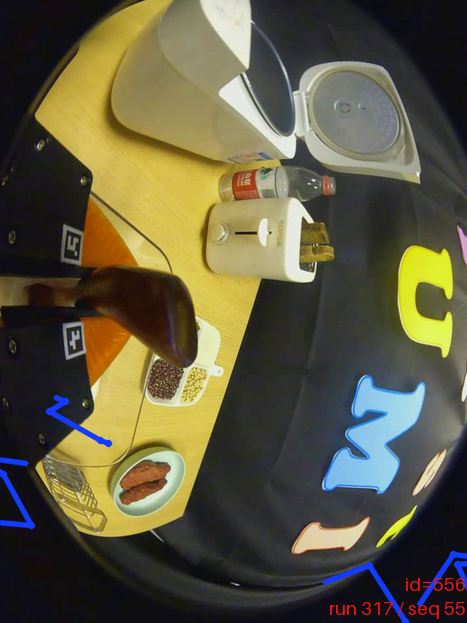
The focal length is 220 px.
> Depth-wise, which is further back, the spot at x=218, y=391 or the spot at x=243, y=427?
the spot at x=243, y=427
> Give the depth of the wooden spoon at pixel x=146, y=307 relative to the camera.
about 62mm
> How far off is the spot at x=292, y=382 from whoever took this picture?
about 526mm
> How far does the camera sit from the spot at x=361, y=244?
about 485mm
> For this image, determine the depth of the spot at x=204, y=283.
about 361mm
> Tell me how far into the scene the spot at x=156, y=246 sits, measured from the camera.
about 260mm
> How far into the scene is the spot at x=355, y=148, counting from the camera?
about 189mm
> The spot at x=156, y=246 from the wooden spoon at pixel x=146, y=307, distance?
about 232mm
